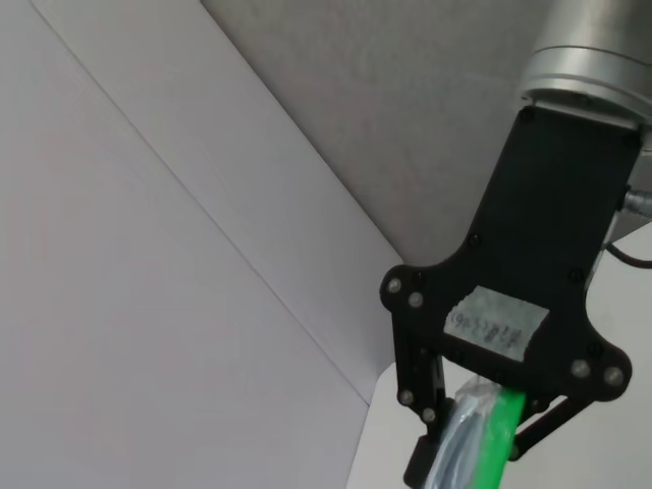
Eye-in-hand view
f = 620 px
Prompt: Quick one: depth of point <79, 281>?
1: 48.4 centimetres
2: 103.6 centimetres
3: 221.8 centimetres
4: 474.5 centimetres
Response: 1: 48.4 centimetres

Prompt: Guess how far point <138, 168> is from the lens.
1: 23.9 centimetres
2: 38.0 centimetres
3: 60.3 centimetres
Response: 3: 60.3 centimetres

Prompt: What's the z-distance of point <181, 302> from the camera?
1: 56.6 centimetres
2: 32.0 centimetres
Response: 1: 56.6 centimetres

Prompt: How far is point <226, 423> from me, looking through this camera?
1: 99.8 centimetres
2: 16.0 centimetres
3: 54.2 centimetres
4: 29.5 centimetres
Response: 3: 54.2 centimetres

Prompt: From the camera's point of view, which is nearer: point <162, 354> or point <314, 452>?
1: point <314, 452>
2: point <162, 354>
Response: 2: point <162, 354>

